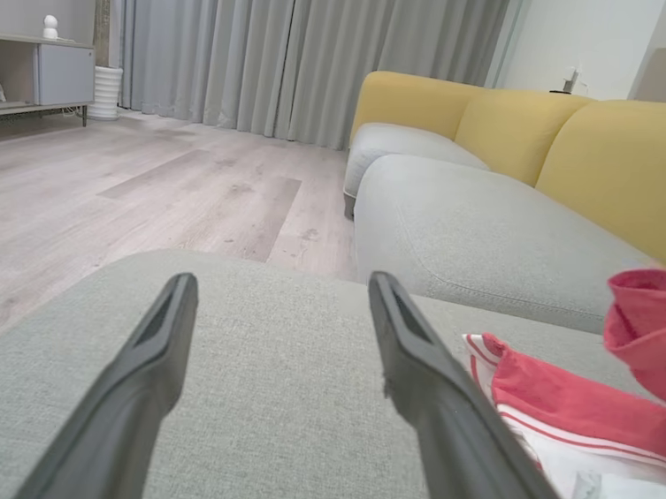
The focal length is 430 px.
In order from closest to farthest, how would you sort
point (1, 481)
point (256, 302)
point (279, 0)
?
point (1, 481) < point (256, 302) < point (279, 0)

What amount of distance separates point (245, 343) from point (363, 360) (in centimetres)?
8.9

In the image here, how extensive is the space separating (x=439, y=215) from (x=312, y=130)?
2.971m

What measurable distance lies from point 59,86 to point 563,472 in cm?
279.6

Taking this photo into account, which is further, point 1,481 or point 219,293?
point 219,293

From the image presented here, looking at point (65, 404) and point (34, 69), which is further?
point (34, 69)

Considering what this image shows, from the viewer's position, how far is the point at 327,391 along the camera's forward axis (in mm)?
286

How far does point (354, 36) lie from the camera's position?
3413 millimetres

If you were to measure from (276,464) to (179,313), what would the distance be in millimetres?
173

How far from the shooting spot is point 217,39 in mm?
3407

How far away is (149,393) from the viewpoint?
0.230ft

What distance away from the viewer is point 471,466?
2.43 inches

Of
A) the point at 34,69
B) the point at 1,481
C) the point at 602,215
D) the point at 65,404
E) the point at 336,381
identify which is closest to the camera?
the point at 1,481

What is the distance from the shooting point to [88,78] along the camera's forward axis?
2483mm

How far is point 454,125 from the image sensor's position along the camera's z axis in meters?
2.775

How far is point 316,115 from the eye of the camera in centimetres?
362.1

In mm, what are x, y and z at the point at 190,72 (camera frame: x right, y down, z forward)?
(-1186, -1481, 3493)

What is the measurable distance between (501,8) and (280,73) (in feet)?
5.682

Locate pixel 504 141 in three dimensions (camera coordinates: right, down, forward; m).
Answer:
(0.734, -0.467, 1.960)

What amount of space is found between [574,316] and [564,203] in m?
0.908

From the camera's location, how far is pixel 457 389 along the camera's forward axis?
0.234 feet

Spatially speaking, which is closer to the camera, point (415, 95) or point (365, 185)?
point (365, 185)

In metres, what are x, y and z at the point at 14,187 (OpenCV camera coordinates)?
(-1.172, -0.231, 1.454)
